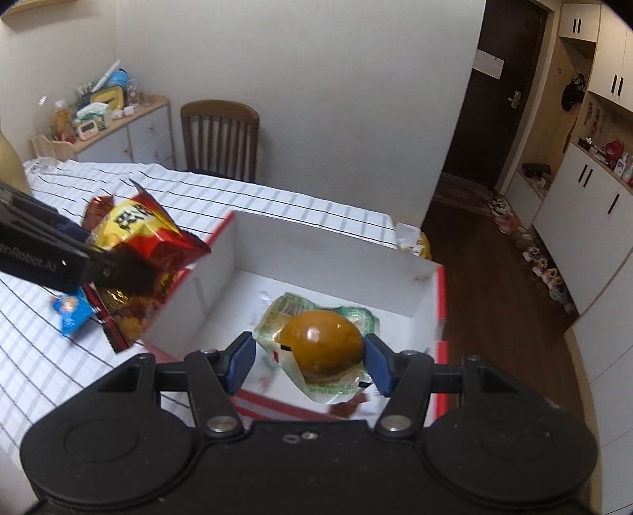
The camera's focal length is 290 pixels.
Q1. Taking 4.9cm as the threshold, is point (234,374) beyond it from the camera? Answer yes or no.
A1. yes

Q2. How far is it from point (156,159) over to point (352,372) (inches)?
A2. 55.6in

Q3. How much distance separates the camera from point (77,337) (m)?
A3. 0.313m

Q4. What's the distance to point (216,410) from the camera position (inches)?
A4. 2.4in

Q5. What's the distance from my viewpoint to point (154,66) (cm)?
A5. 99.2cm

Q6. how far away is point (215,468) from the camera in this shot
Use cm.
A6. 4.3cm

